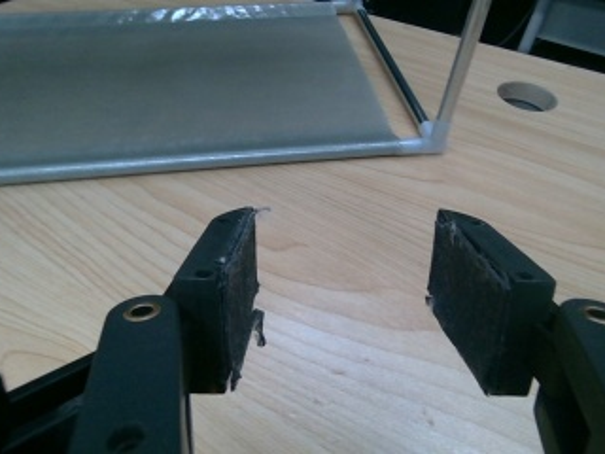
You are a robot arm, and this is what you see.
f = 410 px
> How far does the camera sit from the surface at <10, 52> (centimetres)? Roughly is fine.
That's 39 cm.
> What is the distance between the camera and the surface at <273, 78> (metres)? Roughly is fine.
I'd estimate 0.36 m.
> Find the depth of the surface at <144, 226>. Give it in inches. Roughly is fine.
Somewhere near 9 in.
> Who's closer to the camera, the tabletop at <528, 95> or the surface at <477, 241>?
The surface at <477, 241> sits closer.
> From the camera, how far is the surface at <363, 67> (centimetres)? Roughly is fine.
Close to 38 cm.
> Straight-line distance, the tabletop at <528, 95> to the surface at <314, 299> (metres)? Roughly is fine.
It's about 0.28 m.
